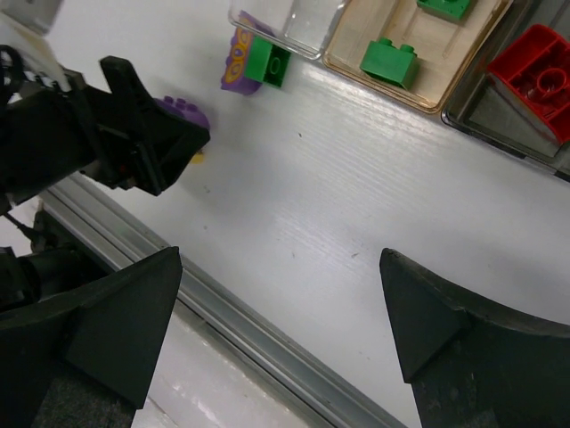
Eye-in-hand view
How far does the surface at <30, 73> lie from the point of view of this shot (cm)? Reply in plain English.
From the lens, the surface at <30, 73> is about 21.5cm away.

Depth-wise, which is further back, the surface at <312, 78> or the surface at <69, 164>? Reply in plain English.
Between the surface at <312, 78> and the surface at <69, 164>, the greater distance from the camera belongs to the surface at <312, 78>.

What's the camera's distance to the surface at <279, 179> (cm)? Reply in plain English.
From the viewpoint of this photo, the surface at <279, 179> is 31.7cm away.

